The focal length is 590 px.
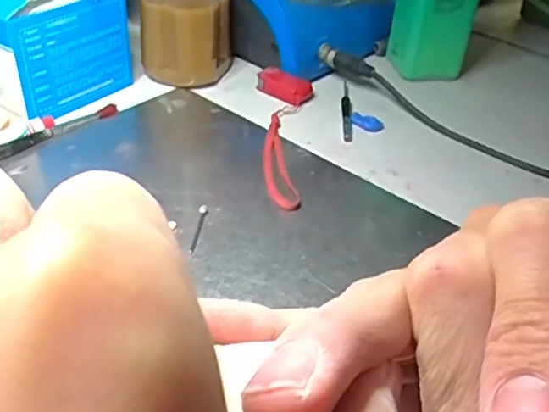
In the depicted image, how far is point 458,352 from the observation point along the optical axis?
0.381 ft

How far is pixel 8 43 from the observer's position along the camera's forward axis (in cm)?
38.9

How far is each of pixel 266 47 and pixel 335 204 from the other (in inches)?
7.71

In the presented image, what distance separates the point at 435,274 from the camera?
0.12 metres

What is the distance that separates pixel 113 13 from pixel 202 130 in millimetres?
111

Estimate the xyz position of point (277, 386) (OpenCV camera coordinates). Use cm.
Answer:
(0.0, 2.7, 8.8)

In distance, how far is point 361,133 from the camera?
0.45 meters

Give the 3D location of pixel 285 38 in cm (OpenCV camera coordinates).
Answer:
(0.9, -13.6, 48.2)

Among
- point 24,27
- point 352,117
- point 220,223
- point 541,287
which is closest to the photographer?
point 541,287

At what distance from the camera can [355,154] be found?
1.377 feet

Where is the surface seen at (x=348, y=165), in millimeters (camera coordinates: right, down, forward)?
(51, -28, 412)

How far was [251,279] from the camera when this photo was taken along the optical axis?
314mm

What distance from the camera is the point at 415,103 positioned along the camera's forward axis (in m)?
0.47

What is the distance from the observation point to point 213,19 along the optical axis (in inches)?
18.14

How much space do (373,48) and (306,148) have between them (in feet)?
0.58

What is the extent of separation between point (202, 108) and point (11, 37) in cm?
14.5

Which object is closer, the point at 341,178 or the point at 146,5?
the point at 341,178

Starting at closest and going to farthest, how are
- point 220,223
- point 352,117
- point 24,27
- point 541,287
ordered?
point 541,287
point 220,223
point 24,27
point 352,117

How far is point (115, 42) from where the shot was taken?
1.499 ft

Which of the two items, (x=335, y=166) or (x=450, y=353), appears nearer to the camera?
(x=450, y=353)

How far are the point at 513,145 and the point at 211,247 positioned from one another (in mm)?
343

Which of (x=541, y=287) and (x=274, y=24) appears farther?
(x=274, y=24)

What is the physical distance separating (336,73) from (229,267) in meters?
0.25
